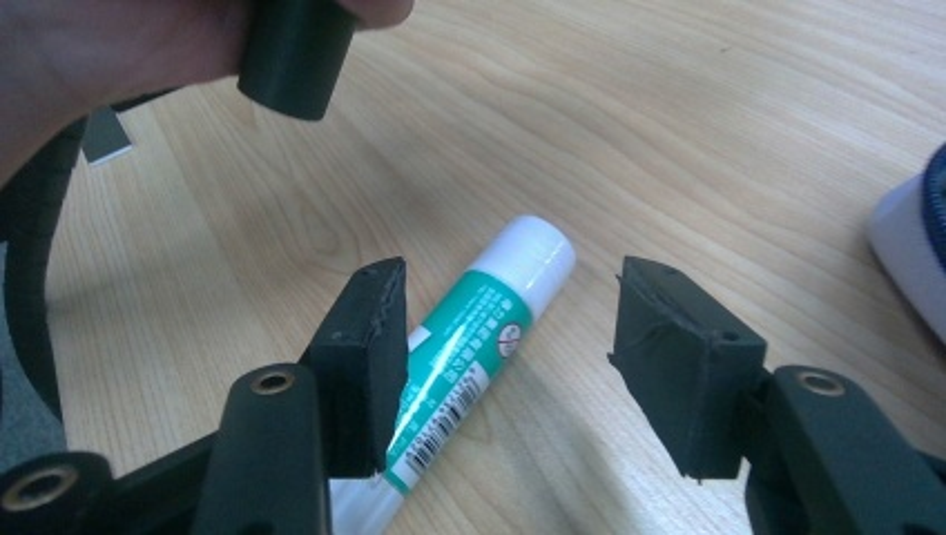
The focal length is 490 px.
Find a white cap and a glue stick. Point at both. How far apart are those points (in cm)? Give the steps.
White cap: at (527, 257), depth ≈ 14.0 cm
Glue stick: at (465, 339), depth ≈ 12.5 cm
Difference across the image ≈ 2.8 cm
Depth difference = 14.0 - 12.5 = 1.5 cm
Total distance = √(difference across the image² + depth difference²) = √(2.8² + 1.5²) = 3.2 cm
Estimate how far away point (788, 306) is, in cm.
14.6
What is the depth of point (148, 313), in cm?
17.0
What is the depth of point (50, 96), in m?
0.106
